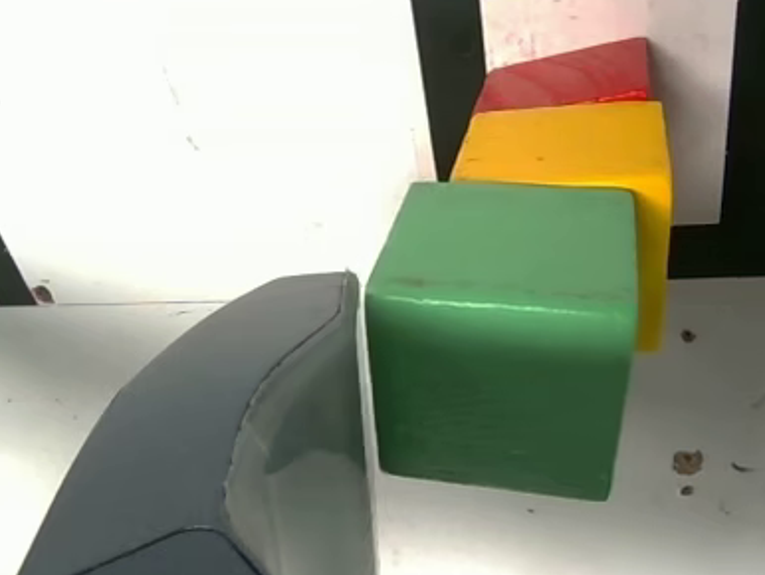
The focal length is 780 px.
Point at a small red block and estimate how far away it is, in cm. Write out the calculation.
Location: (609, 72)
Opposite edges: (486, 80), (646, 68)
Size in pixels = √((646 - 486)² + (80 - 68)²) = 160 px
Physical size ≈ 3.9 cm
Depth = focal length · physical size / size in pixels = 780 · 3.9 / 160 = 19.0 cm
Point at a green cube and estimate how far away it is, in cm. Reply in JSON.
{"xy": [504, 286], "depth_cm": 11.6}
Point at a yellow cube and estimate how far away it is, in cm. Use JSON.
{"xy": [591, 143], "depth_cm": 15.5}
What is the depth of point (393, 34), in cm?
21.1
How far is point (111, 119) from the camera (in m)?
0.250
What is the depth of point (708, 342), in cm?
24.3
